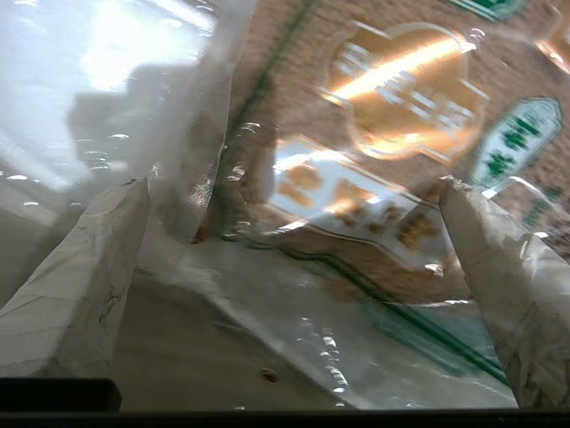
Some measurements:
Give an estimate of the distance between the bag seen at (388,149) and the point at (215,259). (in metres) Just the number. 0.078
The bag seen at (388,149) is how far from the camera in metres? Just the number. 0.144
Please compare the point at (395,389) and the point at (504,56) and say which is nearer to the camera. point at (504,56)
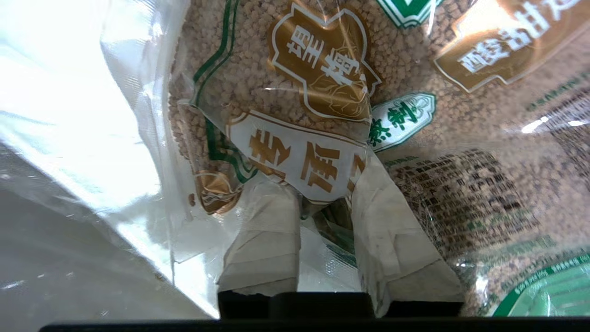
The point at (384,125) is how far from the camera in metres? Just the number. 0.128
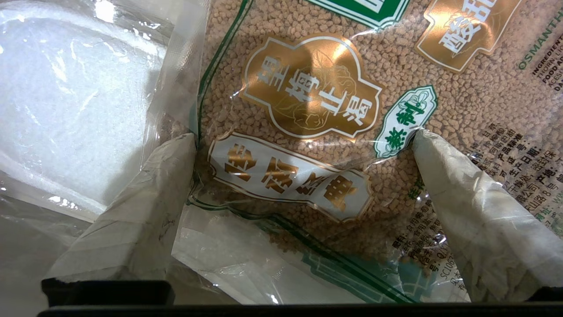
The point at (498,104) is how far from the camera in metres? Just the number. 0.121
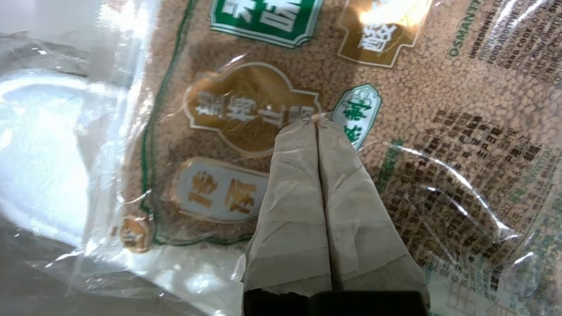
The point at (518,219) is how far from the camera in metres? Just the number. 0.145
